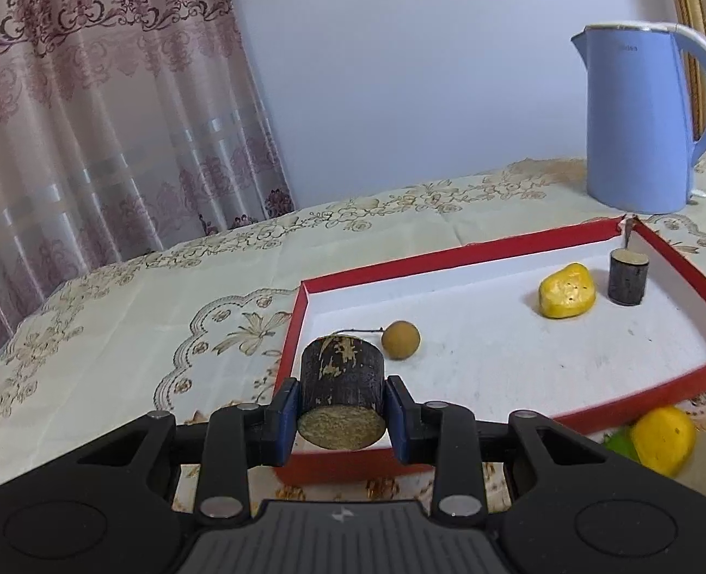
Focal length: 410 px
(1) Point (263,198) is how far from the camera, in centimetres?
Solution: Approximately 134.0 centimetres.
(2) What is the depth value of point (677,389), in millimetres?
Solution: Approximately 167 millimetres.
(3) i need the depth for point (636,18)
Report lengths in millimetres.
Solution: Approximately 660 millimetres.
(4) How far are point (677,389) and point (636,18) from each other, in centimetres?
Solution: Approximately 102.7 centimetres.
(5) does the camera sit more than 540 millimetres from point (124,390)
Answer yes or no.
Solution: No.
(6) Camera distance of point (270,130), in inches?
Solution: Approximately 49.7 inches.
